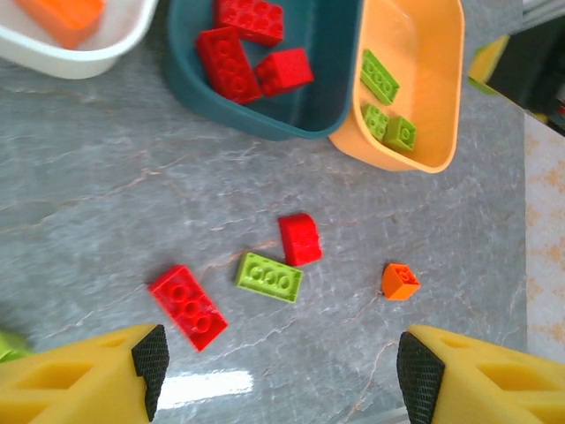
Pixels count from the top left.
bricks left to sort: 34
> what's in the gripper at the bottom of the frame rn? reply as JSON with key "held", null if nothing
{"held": null}
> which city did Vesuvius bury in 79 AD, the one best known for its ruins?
Pompeii
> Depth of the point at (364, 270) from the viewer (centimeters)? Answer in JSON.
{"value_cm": 40.2}
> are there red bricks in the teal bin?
Yes, there are.
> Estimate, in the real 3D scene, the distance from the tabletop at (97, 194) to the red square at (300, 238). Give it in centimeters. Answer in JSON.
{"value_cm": 17.8}
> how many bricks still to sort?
34 bricks
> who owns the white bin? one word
Unknown
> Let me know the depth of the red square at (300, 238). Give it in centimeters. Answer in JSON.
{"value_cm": 33.3}
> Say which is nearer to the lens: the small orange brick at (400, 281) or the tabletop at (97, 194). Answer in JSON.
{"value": "tabletop"}
